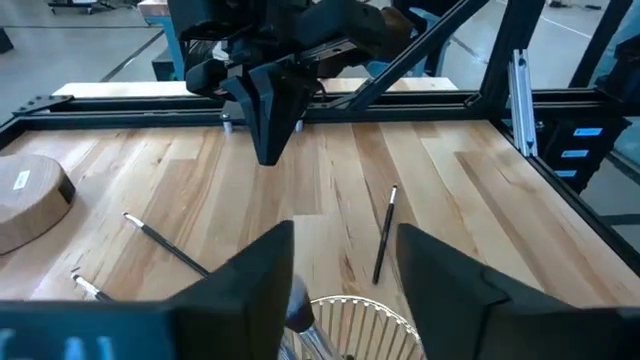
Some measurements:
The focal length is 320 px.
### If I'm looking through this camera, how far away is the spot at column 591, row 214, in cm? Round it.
35

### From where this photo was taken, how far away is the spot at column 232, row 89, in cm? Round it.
27

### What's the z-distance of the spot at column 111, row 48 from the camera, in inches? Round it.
131

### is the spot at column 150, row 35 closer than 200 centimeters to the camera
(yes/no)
no

